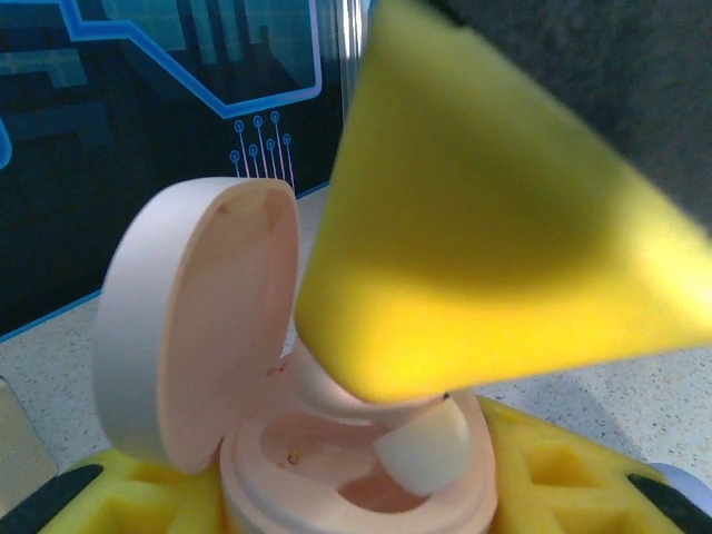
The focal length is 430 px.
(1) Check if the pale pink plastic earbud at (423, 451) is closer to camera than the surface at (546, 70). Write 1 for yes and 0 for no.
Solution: 0
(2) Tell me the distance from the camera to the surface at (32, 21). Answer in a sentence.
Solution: From the lens, the surface at (32, 21) is about 40.3 centimetres away.
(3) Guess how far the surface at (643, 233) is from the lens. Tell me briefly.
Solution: The surface at (643, 233) sits 2.8 centimetres from the camera.
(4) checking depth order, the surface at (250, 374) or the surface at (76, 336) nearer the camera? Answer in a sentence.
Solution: Of the surface at (250, 374) and the surface at (76, 336), the shallower in depth is the surface at (250, 374).
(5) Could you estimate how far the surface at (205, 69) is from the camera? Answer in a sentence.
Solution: From the look of it, the surface at (205, 69) is 55.7 centimetres from the camera.
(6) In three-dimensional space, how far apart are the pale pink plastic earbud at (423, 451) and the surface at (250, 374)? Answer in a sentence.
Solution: In the real scene, the pale pink plastic earbud at (423, 451) and the surface at (250, 374) are separated by 3.2 centimetres, point to point.
